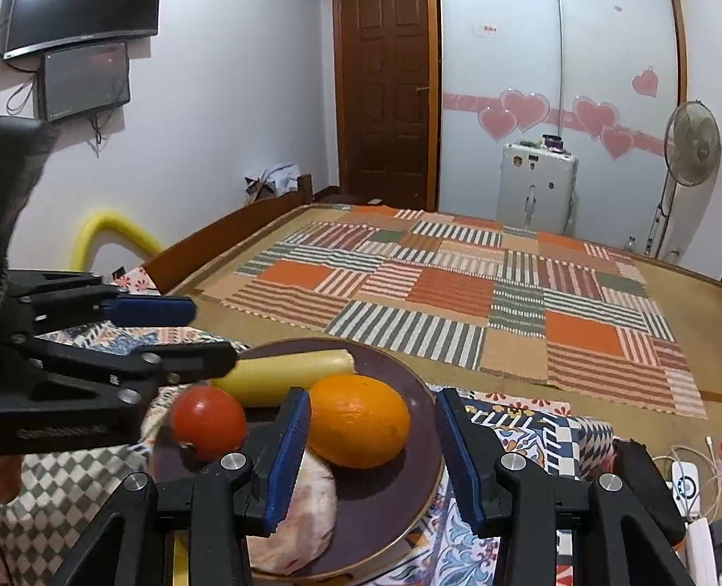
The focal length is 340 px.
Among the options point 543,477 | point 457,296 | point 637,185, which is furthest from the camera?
point 637,185

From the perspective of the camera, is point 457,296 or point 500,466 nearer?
point 500,466

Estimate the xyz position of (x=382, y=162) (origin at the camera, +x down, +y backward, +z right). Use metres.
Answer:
(-1.076, -2.636, 0.174)

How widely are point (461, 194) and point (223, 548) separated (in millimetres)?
2113

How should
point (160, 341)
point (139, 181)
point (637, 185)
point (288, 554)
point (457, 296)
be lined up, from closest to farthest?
point (288, 554) < point (160, 341) < point (457, 296) < point (139, 181) < point (637, 185)

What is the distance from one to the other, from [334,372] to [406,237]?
85.6cm

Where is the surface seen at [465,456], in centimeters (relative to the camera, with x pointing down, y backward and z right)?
(4.2, -7.8, 2.7)

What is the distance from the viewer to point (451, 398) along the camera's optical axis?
4.17 inches

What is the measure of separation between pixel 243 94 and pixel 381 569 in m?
2.152

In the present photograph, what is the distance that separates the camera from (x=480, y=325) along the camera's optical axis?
638mm

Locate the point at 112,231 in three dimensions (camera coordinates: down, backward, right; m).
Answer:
(-0.273, -1.104, -1.021)

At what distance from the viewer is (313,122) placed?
245.0cm

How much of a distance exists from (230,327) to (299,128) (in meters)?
2.101

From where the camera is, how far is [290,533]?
0.426ft

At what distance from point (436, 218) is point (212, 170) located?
1.216m

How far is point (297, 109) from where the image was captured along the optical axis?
2204mm

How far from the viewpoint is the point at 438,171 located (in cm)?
192.6

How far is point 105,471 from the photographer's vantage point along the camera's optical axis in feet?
0.588

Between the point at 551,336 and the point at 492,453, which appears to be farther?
the point at 551,336

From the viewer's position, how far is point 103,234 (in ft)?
3.483

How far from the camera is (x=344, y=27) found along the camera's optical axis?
213.2 centimetres

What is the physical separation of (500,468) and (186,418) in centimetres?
18.0

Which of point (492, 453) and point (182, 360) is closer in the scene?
point (492, 453)
